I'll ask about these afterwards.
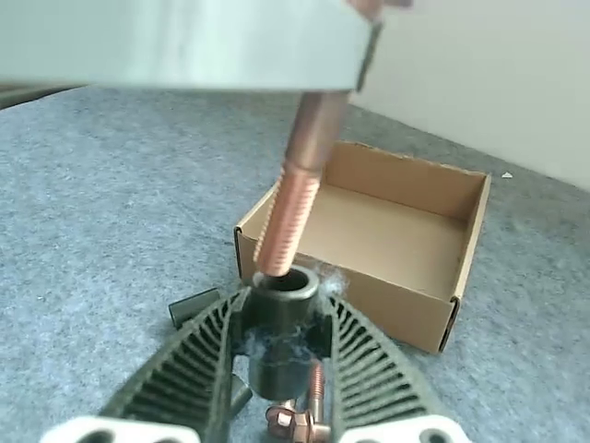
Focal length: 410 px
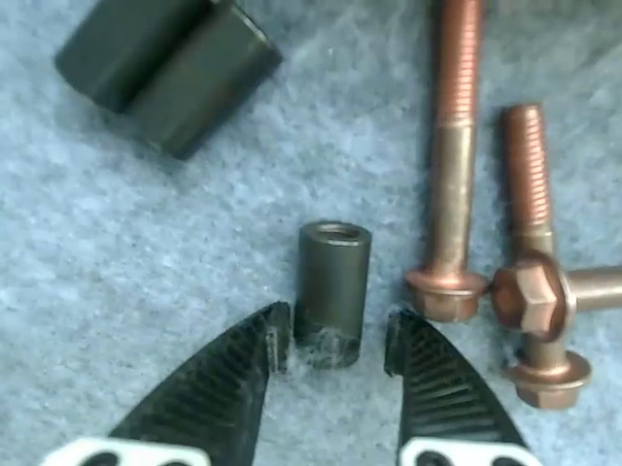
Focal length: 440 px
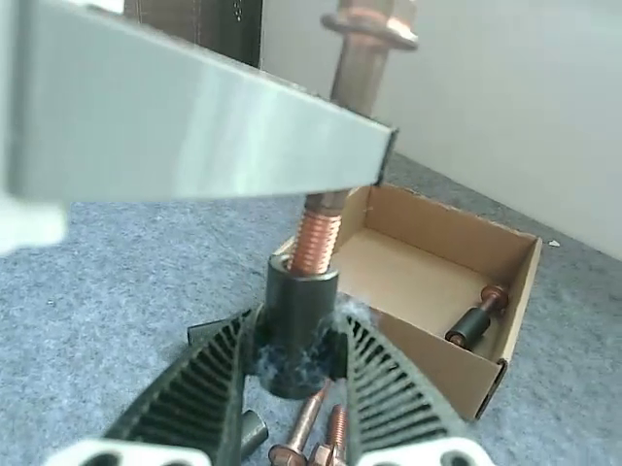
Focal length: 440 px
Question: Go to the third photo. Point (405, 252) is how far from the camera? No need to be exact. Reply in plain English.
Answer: Its depth is about 0.39 meters.

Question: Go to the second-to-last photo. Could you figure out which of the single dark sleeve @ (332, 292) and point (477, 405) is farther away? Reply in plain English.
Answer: The single dark sleeve @ (332, 292) is more distant.

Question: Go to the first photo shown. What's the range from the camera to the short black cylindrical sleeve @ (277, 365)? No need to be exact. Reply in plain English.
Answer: Roughly 0.11 meters.

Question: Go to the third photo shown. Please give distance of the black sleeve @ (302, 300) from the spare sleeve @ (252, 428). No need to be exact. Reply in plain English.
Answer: The distance is about 0.15 meters.

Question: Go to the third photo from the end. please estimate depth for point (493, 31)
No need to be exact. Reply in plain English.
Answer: Somewhere near 0.42 meters.

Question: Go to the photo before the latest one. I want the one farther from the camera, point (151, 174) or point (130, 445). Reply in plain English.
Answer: That would be point (151, 174).

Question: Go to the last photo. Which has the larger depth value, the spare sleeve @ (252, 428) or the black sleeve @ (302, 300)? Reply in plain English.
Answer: I think the spare sleeve.

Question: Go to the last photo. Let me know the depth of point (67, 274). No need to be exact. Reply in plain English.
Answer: 0.32 meters from the camera.

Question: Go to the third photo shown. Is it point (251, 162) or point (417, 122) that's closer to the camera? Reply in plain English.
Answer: The nearer one is point (251, 162).

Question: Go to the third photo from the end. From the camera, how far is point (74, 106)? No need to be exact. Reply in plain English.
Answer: Somewhere near 0.56 meters.

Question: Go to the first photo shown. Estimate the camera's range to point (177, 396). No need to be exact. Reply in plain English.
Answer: The camera is 0.08 meters from point (177, 396).

